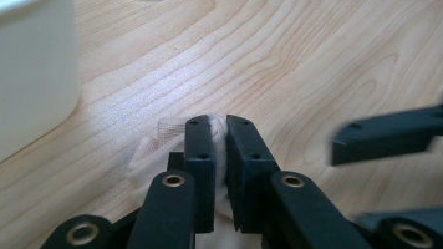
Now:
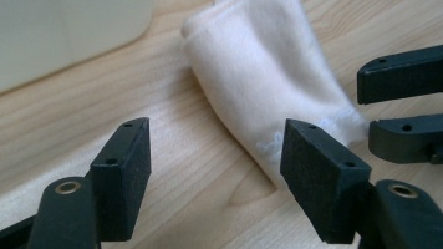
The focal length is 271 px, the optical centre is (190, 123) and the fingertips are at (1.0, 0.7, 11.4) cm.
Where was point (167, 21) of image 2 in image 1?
[102, 85]
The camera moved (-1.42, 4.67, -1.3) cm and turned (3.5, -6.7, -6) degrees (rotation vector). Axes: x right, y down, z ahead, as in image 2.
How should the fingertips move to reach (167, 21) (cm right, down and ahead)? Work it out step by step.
Match in image 1: (102, 85)
Lens distortion: small
Corrected for the turn = (102, 85) rotated by (-3.5, 6.7, 6) degrees = (140, 96)
Disparity in y = 96 − 21 = 75 px
Pixels from centre = 96 − 123 = -27 px
Depth = (focal length × move down − pixels from centre × move ahead) ÷ disparity = (271 × 4.67 − (-27) × (-1.3)) ÷ 75 = (1265.57 − 35.1) ÷ 75 = 1230.47 ÷ 75 = 16.4 cm
Right of the camera = (x − centre x) × depth ÷ focal length = (167 − 190) × 16.4 ÷ 271 = -1.4 cm
Down from the camera = (y − centre y) × depth ÷ focal length = (21 − 123) × 16.4 ÷ 271 = -6.2 cm
Offset = (right, down, depth) − fingertips = (-1.4, -6.2, 16.4) − (1.0, 0.7, 11.4) = (-2.4, -6.9, 5.0) cm
If I closed now, would that point be between the fingertips? no
